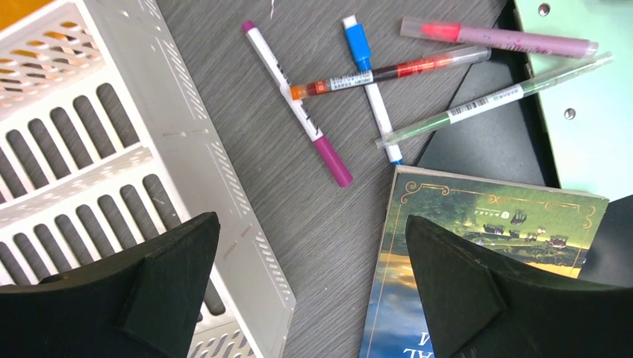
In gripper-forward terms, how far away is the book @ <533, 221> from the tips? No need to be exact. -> around 41 mm
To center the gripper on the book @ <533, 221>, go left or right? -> right
